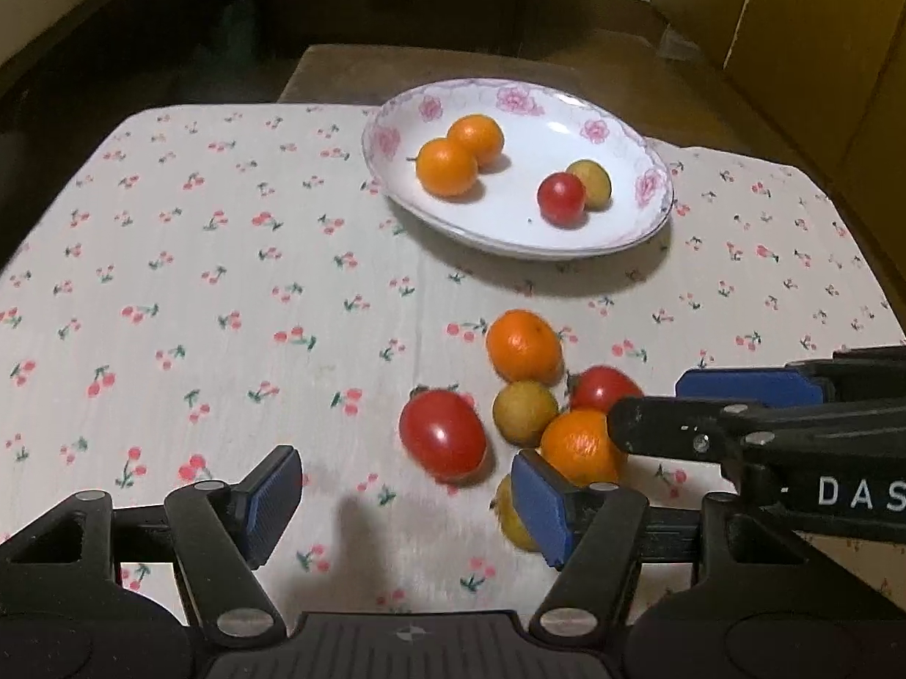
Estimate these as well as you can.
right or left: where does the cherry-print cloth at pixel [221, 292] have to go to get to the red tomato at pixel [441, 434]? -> Right
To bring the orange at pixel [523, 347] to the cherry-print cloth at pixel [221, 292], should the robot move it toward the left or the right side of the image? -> Left
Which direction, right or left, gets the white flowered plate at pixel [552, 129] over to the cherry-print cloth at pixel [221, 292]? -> Left
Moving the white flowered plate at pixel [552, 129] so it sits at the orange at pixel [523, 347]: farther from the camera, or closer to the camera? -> Closer
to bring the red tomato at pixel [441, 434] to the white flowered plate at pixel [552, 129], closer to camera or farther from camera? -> Farther
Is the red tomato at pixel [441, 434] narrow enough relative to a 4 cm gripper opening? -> Yes
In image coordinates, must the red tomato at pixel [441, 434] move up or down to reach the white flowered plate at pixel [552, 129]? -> Up
